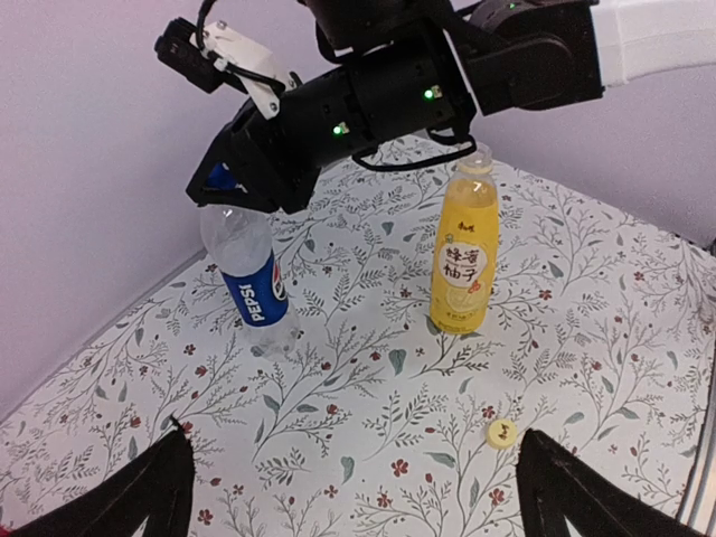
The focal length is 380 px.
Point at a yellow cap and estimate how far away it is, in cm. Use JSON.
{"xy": [503, 430], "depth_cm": 32.5}
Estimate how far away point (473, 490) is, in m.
0.296
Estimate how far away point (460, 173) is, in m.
0.309
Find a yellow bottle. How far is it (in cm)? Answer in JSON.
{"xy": [468, 232], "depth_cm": 32.1}
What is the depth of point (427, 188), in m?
0.631
